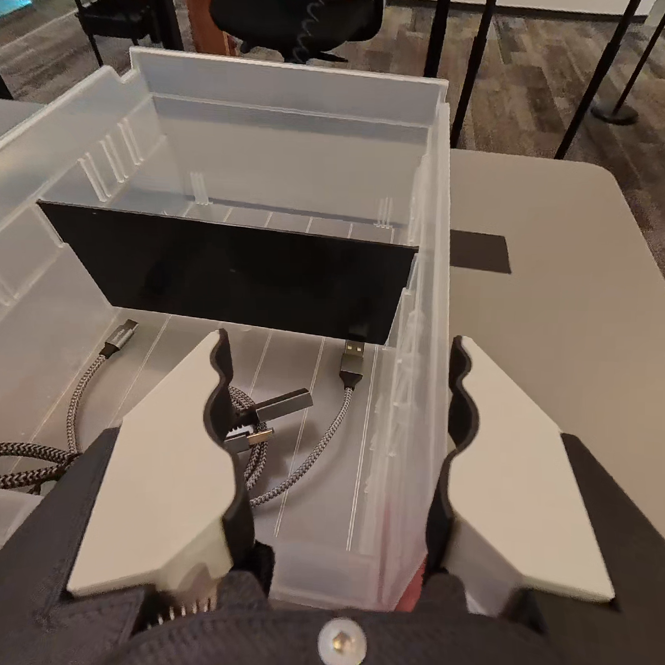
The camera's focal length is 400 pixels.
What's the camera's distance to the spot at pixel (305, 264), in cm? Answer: Somewhere near 20.7 cm.
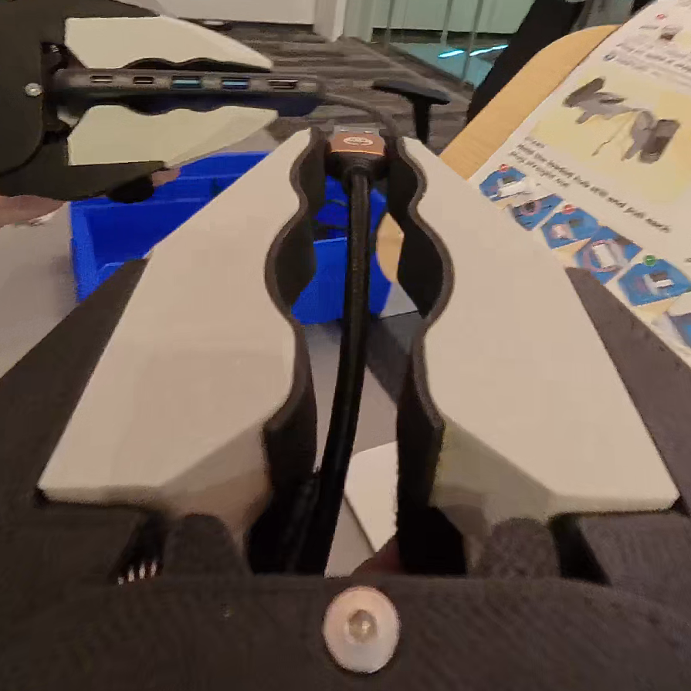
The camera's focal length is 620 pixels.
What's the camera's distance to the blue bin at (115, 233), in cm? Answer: Somewhere near 66.9 cm.
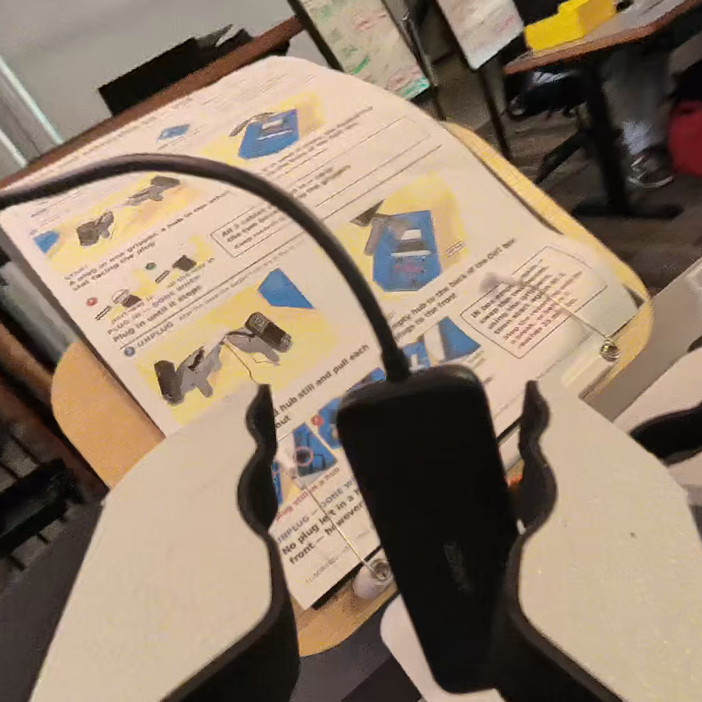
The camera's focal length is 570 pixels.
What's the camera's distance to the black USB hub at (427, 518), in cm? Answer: Somewhere near 15.6 cm.
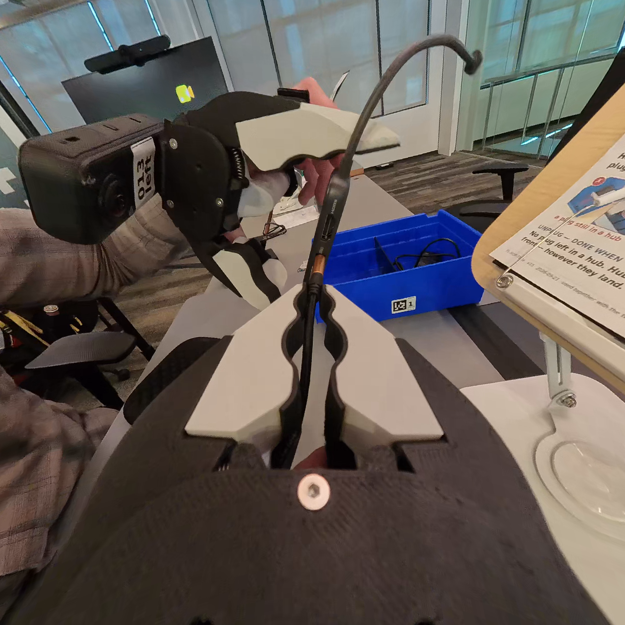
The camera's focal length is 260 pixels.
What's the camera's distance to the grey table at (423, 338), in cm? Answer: Somewhere near 41.5 cm.
